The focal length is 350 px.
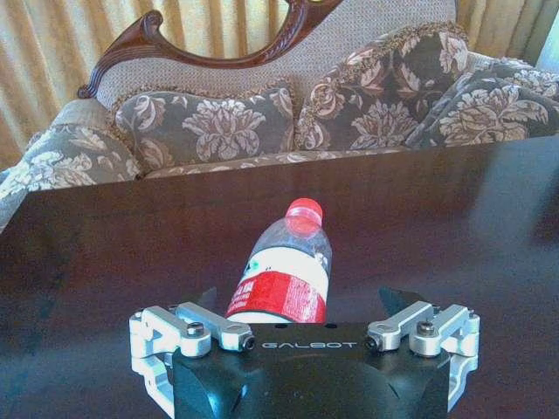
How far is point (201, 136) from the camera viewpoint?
129.3cm

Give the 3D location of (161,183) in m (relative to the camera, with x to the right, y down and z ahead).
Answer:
(-0.147, -0.037, 0.423)

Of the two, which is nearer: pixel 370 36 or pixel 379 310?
pixel 379 310

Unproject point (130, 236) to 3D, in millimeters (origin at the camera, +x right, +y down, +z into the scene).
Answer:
(-150, 23, 343)

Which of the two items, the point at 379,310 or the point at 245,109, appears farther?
the point at 245,109

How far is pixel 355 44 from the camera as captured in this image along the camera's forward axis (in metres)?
1.468

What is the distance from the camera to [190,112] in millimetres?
1273

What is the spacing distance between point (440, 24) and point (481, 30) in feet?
3.872

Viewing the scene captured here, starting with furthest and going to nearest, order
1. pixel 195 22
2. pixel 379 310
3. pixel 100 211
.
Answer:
pixel 195 22 → pixel 100 211 → pixel 379 310

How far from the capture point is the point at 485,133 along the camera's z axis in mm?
1100

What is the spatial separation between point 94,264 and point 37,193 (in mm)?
170

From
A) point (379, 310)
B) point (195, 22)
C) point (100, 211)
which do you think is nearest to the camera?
point (379, 310)

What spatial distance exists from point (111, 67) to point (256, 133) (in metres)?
0.629

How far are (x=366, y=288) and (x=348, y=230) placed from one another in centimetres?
7.8

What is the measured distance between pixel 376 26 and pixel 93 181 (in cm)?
127.2

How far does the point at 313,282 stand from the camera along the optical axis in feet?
0.717

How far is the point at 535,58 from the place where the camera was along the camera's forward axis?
206.9 centimetres

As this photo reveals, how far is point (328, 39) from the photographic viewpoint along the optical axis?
147.7 centimetres

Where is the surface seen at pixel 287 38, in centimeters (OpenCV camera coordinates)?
(3.2, -75.8, 148.4)

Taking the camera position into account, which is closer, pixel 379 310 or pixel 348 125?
pixel 379 310

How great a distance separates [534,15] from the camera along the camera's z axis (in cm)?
224.6

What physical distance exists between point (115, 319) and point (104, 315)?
0.035 ft

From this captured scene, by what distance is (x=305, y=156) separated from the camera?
1.364 m
